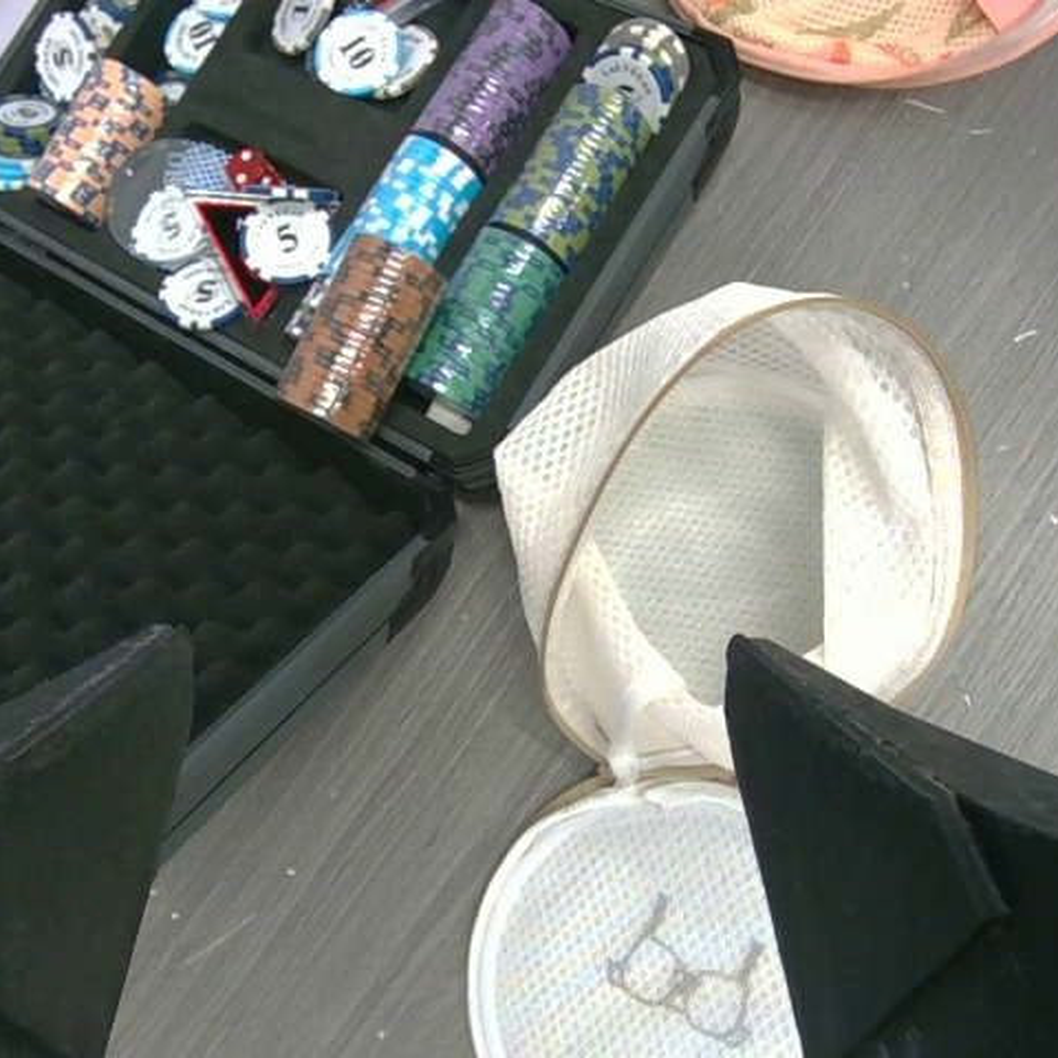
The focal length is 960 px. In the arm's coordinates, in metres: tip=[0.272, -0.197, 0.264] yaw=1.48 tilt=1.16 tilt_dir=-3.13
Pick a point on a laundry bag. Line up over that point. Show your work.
Laundry bag: pixel (741, 479)
Going straight down, the gripper lands at: (600, 742)
Gap right in the picture ≈ 0.061 m
Gap up in the picture ≈ 0.107 m
Picture right, in the arm's axes = (cos(yaw), sin(yaw)) = (cos(1.48), sin(1.48)) = (0.091, 0.996)
Picture up, in the arm's axes = (-sin(yaw), cos(yaw)) = (-0.996, 0.091)
Move = gap right · picture right + gap up · picture up = 0.061 · (0.091, 0.996) + 0.107 · (-0.996, 0.091) = (-0.101, 0.070) m
Target = tip + move = (0.272, -0.197) + (-0.101, 0.070) = (0.171, -0.127) m
Distance to move = √((-0.101)² + 0.070²) = 0.123 m
Lined up already (within 0.02 m)? 0.123 ≥ 0.02, so no
